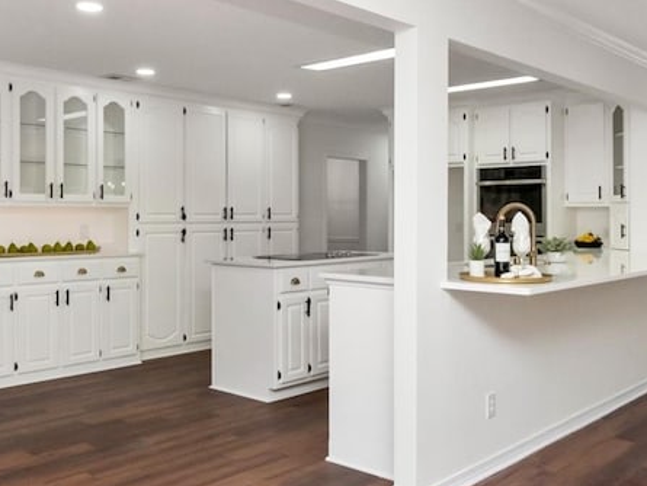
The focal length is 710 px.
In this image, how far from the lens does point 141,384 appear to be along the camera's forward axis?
534cm

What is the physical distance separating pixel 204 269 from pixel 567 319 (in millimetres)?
3639

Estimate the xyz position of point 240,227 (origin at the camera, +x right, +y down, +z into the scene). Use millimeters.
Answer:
(-818, -152, 7045)

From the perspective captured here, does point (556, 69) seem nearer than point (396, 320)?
No

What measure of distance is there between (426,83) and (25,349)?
3788 mm

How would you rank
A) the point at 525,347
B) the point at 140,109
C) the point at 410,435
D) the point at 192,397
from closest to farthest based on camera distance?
the point at 410,435 < the point at 525,347 < the point at 192,397 < the point at 140,109

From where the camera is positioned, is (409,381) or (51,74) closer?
(409,381)

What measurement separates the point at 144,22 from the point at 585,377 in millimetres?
3353

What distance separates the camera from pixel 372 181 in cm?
905

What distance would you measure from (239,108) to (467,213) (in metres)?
2.43

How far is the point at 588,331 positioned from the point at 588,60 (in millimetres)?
1654

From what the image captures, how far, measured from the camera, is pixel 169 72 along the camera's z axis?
5.52 metres

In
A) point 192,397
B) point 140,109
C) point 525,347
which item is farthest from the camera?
point 140,109

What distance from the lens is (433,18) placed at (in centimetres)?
314

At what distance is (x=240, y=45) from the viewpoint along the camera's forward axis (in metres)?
4.65

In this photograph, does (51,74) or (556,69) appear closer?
(556,69)

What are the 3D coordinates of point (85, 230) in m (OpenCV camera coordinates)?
(-2.04, -0.11, 6.13)

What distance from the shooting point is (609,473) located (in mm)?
3465

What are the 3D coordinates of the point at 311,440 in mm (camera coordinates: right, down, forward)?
(-64, 1099, 3998)

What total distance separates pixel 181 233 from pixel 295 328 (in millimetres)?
2110

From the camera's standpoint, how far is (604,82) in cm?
448

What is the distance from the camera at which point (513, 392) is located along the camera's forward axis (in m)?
3.65

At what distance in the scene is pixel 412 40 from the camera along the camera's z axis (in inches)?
120
